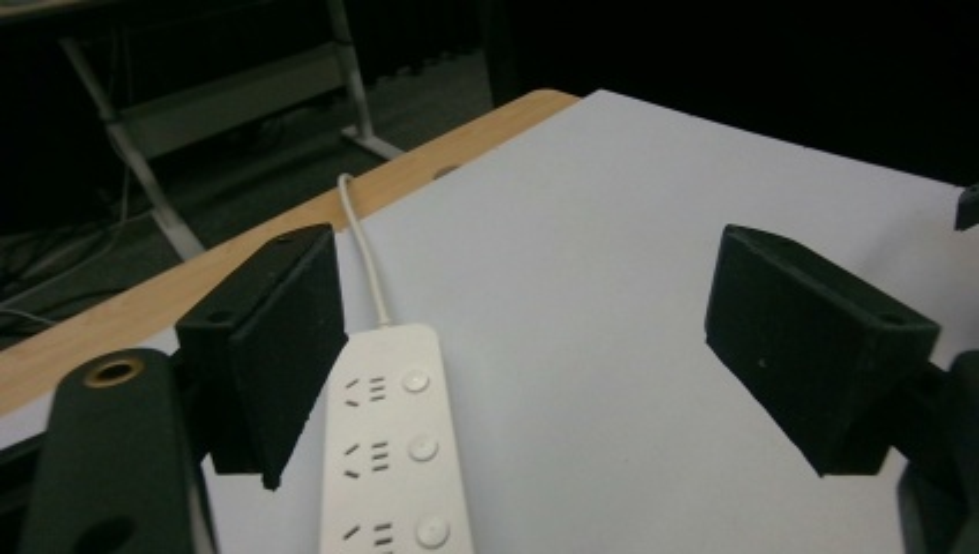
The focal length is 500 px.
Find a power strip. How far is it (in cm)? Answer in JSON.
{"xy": [395, 513], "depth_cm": 23.5}
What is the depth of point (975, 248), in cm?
38.7
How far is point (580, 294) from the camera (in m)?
0.379
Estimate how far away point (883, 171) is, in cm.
47.2
